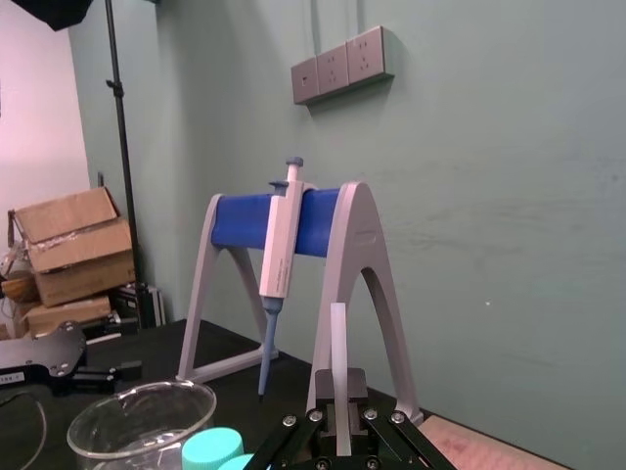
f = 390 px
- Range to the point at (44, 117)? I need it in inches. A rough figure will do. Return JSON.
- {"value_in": 88}
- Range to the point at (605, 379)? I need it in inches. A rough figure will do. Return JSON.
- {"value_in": 22}
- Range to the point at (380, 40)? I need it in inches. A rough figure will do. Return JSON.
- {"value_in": 28}
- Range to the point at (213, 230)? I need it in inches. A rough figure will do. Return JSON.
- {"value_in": 22}
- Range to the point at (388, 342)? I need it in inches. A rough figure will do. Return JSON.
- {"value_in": 16}
